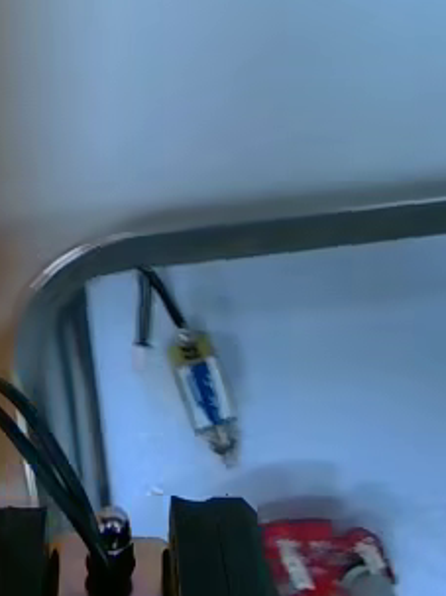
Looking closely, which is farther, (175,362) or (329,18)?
(175,362)

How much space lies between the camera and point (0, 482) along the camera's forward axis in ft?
0.93

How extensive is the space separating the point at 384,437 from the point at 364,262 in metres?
0.07

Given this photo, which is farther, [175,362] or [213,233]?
[175,362]

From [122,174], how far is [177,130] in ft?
0.07

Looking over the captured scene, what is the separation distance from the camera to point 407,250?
27.2 cm

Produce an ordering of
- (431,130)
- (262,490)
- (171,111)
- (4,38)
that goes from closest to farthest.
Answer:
(4,38)
(171,111)
(431,130)
(262,490)

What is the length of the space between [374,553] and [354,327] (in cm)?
8.7

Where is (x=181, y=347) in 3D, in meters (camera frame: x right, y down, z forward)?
(-0.014, 0.016, 0.265)

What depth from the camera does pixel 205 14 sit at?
8.80 inches

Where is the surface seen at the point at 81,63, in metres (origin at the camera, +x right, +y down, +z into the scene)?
(-0.042, -0.070, 0.222)

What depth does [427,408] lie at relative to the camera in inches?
11.94

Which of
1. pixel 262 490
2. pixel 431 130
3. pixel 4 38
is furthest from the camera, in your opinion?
pixel 262 490

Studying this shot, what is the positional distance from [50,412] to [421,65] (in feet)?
0.53

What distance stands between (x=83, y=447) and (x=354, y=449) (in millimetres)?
100

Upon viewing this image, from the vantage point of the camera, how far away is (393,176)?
26.0 centimetres

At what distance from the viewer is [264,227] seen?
0.23 metres

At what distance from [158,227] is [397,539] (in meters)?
0.16

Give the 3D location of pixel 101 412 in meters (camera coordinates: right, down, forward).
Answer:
(-0.043, 0.039, 0.276)

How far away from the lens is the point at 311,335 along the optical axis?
279 mm

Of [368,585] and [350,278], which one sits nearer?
[350,278]

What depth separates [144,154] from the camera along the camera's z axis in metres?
0.24

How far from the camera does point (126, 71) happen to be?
0.23 m
